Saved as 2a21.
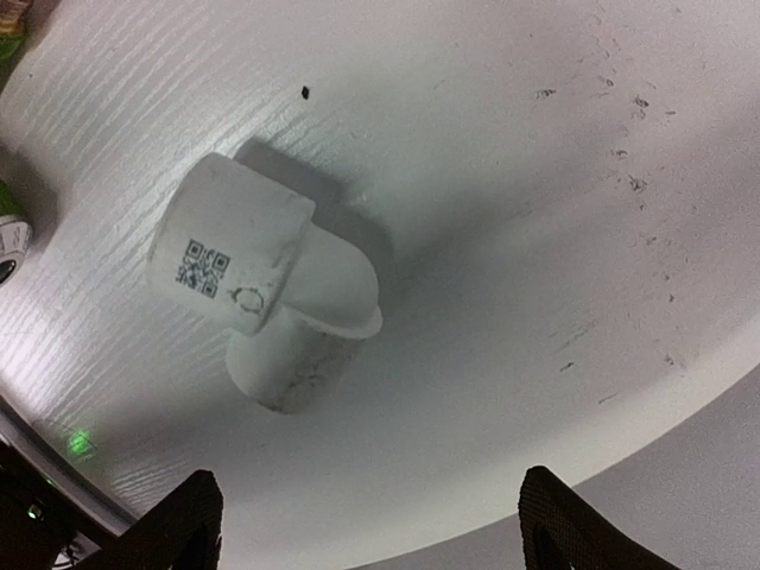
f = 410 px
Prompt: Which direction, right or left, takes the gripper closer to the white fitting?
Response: left

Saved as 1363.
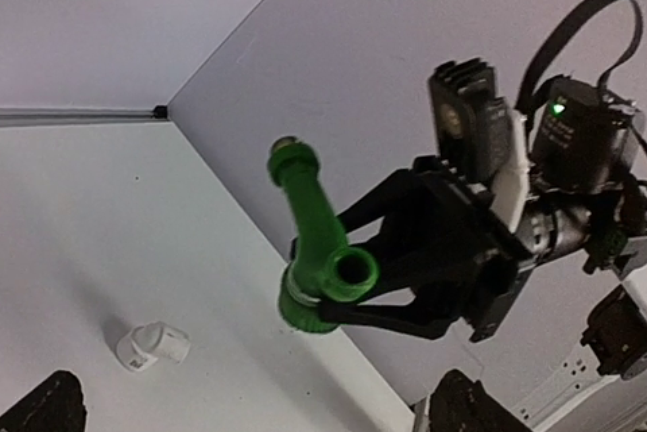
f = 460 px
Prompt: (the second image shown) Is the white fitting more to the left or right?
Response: left

